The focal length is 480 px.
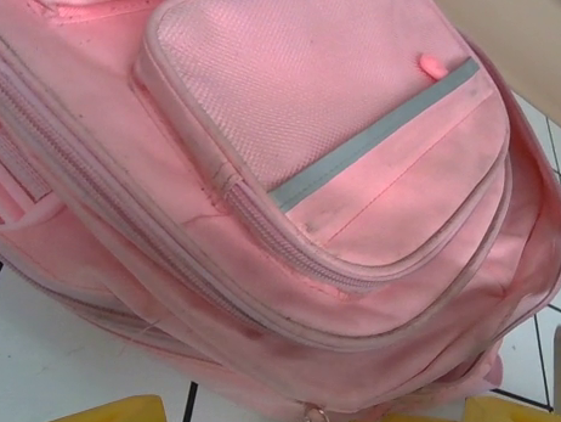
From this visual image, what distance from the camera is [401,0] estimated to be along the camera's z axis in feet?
0.998

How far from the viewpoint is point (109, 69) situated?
0.183 meters

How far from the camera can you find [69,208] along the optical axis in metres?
0.178

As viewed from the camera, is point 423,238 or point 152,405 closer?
point 152,405

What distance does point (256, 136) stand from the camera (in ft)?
0.605

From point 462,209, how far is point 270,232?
11.4 cm

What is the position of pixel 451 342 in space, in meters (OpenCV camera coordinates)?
(0.080, 0.061, 0.217)

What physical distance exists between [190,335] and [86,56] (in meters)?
0.109

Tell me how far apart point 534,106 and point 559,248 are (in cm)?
46.0

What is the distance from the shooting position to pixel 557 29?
1.879ft

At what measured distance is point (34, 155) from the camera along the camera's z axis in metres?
0.170

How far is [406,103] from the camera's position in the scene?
9.83 inches

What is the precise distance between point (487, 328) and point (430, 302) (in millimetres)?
36

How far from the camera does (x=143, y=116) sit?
17.8 cm

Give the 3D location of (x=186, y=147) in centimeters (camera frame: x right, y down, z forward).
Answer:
(-3.4, -2.2, 17.7)

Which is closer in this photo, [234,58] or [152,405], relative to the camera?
[152,405]

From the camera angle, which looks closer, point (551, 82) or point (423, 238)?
point (423, 238)
